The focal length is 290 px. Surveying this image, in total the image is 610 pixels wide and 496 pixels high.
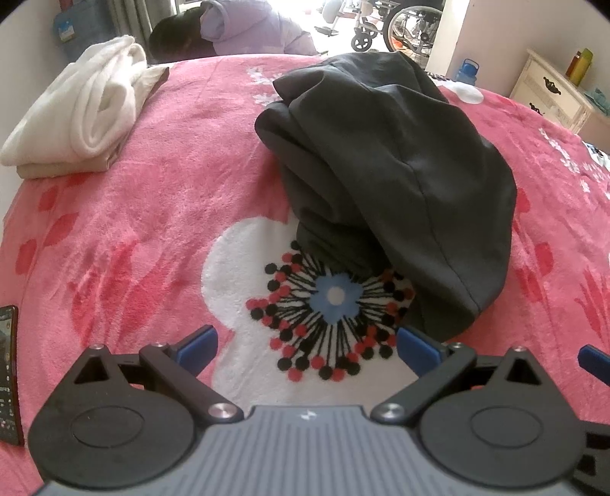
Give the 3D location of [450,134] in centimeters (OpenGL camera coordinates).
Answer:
(13.3, 11.9, -22.1)

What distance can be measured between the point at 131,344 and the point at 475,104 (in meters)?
0.623

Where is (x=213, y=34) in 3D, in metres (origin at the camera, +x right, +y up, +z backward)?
(-0.285, 0.686, -0.612)

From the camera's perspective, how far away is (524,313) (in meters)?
0.228

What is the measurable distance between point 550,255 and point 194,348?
1.316ft

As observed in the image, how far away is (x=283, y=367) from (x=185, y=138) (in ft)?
0.943

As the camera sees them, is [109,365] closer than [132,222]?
Yes

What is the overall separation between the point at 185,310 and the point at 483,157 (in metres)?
0.304

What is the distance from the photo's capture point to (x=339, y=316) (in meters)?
0.222

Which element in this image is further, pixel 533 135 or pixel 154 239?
pixel 533 135

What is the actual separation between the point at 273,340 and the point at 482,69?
5.483 ft

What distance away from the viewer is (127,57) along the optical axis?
0.294 meters

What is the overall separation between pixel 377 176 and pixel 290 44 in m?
0.857

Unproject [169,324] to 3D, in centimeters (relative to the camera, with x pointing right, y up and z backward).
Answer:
(-11.1, -4.9, -20.4)

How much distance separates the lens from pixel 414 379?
0.195m

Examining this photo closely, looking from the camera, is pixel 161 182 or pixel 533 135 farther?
pixel 533 135

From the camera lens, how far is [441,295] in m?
0.188

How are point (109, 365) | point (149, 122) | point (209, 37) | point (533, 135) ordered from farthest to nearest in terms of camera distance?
point (209, 37)
point (533, 135)
point (149, 122)
point (109, 365)

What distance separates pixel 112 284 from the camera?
8.38 inches

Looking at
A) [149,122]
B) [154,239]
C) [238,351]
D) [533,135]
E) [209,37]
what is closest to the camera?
[238,351]

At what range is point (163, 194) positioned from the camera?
265 millimetres

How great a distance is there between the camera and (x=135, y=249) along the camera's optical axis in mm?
232

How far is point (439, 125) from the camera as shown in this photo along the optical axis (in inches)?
8.67
